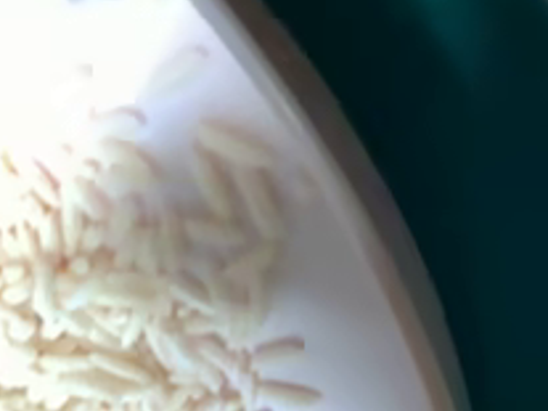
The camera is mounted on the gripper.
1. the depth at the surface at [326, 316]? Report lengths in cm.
I'd say 8.0 cm.
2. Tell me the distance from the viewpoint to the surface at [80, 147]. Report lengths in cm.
The camera is 8.0 cm from the surface at [80, 147].
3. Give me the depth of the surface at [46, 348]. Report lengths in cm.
Around 8.8 cm.
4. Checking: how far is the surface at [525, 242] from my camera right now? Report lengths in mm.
Looks like 73 mm.
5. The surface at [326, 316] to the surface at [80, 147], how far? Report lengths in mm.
Straight line: 26 mm.
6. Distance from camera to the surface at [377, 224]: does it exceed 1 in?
Yes.
